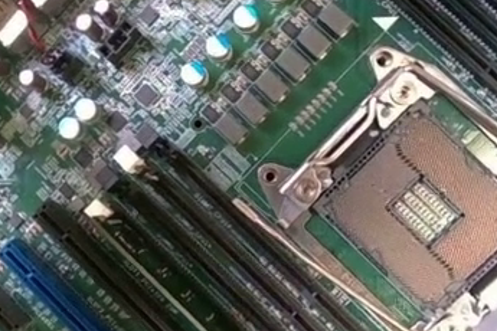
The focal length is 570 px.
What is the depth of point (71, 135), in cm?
20.8
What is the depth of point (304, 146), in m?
0.203
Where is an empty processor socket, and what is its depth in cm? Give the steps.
Pixel: (422, 210)
Edge pixels: (364, 153), (486, 271)
Size in the image = √((486 − 364)² + (271 − 153)²) = 170 px
True size ≈ 5.8 cm
Depth = focal length × true size ÷ size in the image = 570 × 5.8 ÷ 170 = 19.4 cm
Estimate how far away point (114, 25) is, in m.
0.209
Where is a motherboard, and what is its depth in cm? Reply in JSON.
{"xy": [200, 89], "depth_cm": 20.7}
